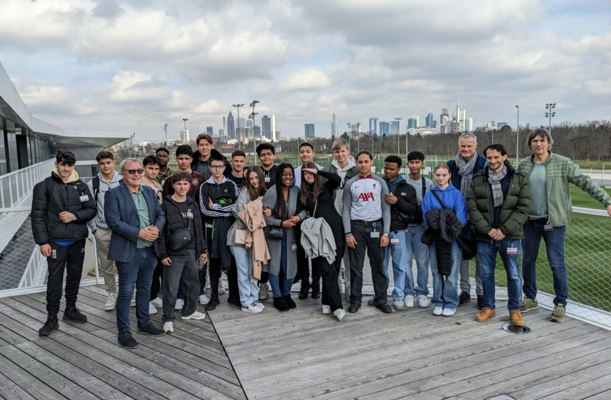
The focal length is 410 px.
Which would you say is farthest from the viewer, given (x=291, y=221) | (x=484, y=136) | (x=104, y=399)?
(x=484, y=136)

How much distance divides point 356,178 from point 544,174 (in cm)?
191

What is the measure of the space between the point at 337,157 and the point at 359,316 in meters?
1.81

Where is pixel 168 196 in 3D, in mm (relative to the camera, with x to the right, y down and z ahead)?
(-1373, -36, 4145)

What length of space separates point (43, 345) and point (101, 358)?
0.72 metres

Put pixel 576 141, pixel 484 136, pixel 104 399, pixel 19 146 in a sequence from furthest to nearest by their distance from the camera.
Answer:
pixel 484 136
pixel 576 141
pixel 19 146
pixel 104 399

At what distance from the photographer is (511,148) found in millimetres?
56094

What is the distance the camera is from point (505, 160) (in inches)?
167

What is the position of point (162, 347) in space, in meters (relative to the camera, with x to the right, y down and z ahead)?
(-1.33, 1.37, 3.84)

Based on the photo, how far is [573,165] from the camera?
13.4 feet

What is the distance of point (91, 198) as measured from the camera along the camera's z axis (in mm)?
4254

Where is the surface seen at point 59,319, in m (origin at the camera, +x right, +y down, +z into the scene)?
(-2.66, 1.29, 4.48)

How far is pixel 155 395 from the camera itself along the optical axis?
10.1 ft

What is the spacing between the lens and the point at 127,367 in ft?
11.4

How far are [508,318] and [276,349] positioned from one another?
2467mm

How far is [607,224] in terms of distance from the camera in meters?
14.5

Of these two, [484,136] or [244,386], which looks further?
[484,136]

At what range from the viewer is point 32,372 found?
341 cm

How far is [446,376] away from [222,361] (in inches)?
73.0

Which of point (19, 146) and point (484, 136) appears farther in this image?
point (484, 136)

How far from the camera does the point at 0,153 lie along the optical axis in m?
16.9

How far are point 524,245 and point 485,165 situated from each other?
952 mm

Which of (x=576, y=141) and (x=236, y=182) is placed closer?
(x=236, y=182)
